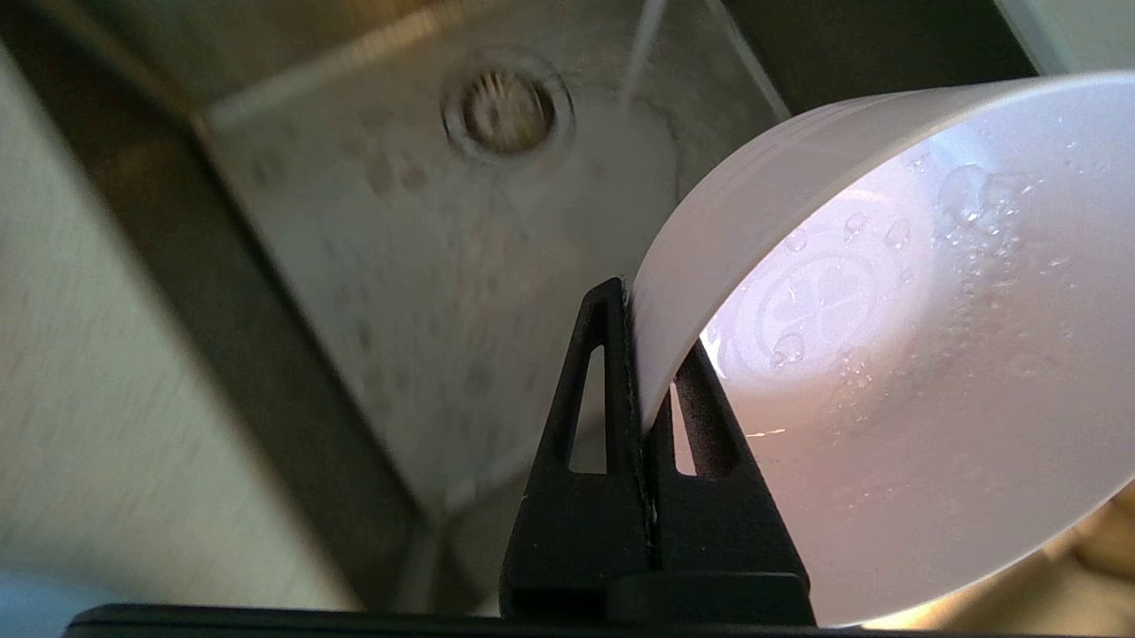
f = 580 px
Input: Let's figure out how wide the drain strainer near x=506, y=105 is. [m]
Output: 0.117
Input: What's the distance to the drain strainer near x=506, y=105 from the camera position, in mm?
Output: 526
